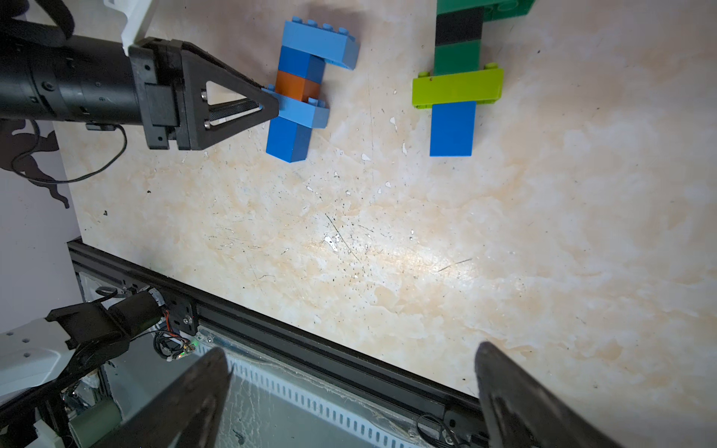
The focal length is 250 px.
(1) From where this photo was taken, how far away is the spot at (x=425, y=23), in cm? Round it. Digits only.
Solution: 22
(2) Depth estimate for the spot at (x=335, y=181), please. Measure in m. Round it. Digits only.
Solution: 0.28
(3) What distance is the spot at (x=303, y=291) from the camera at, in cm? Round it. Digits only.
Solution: 34
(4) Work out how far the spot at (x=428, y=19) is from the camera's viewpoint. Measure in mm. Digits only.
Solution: 215
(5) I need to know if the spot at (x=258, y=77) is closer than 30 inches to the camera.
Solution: Yes
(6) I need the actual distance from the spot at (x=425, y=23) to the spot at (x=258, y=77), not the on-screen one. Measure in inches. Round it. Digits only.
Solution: 7
